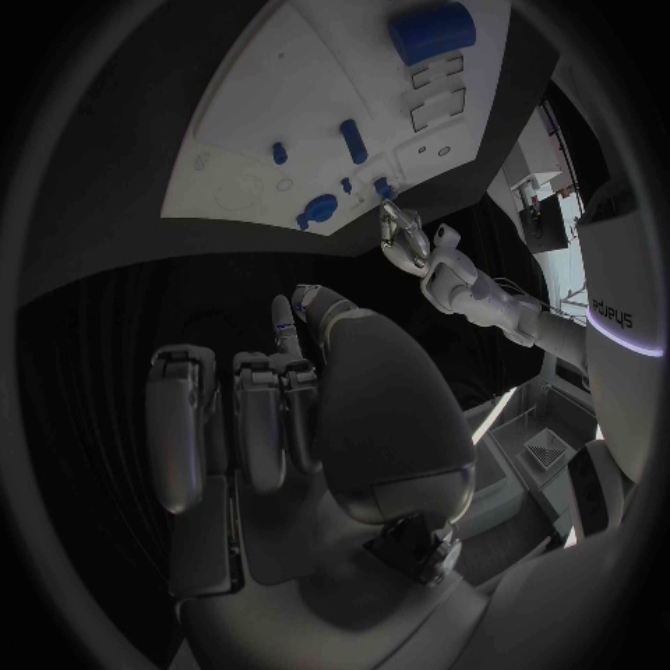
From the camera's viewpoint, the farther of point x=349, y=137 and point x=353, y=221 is point x=353, y=221.
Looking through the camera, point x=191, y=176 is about 13.1 centimeters away.
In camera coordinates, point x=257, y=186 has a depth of 19.7 centimeters.
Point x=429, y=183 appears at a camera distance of 34.2 centimeters.
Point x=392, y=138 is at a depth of 18.8 centimeters.
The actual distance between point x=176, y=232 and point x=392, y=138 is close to 30.7 centimeters.
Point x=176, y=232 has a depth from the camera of 19.0 centimeters.
